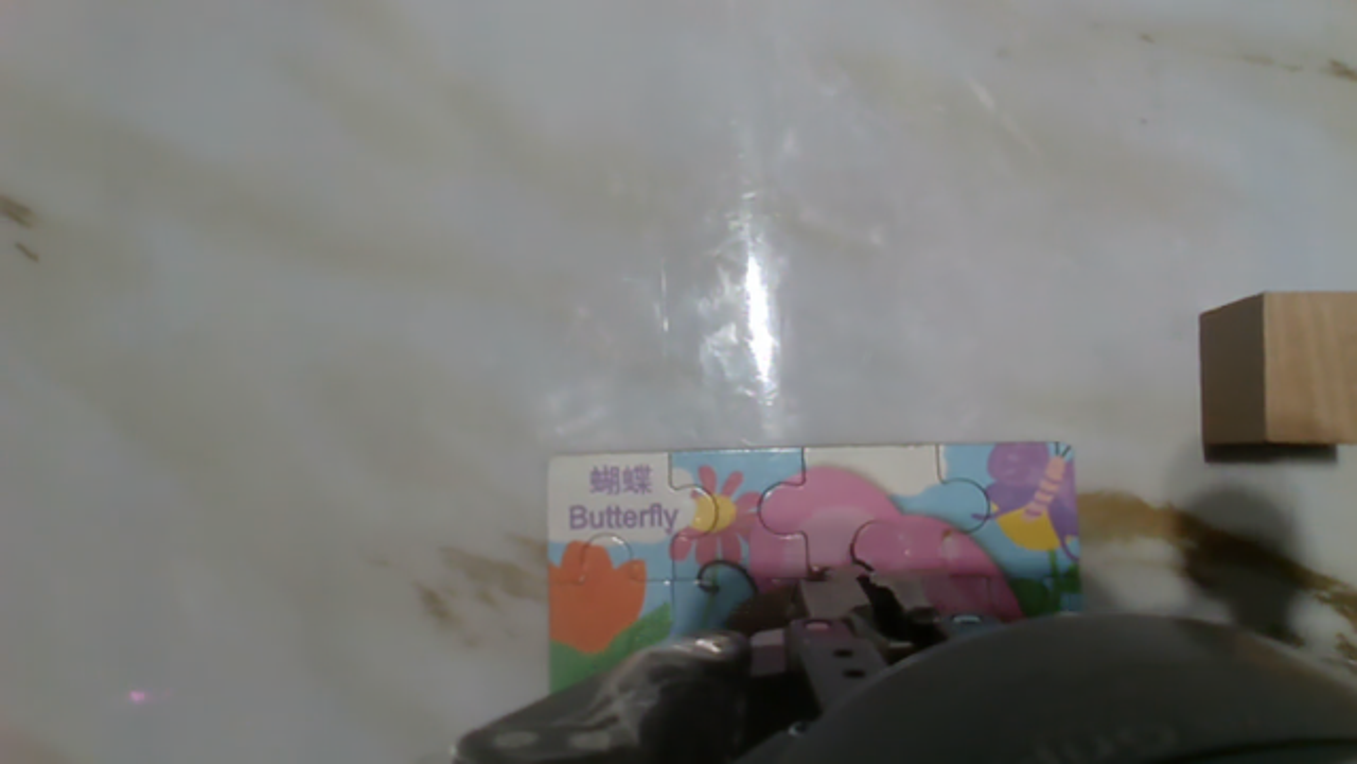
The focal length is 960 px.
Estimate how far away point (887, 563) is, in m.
0.219
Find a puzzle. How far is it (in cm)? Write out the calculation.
Location: (685, 529)
Edge pixels: (549, 573), (1077, 551)
Span in the image = √((1077 - 549)² + (573 - 551)²) = 528 px
Actual span ≈ 12.0 cm
Distance = focal length · actual span / span in the image = 960 · 12.0 / 528 = 21.8 cm
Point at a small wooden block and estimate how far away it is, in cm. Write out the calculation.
Location: (1279, 338)
Edge pixels: (1278, 293), (1278, 444)
Span in the image = 444 - 293 = 151 px
Actual span ≈ 3.0 cm
Distance = focal length · actual span / span in the image = 960 · 3.0 / 151 = 19.1 cm
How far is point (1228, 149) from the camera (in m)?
0.222
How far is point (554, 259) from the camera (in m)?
0.230
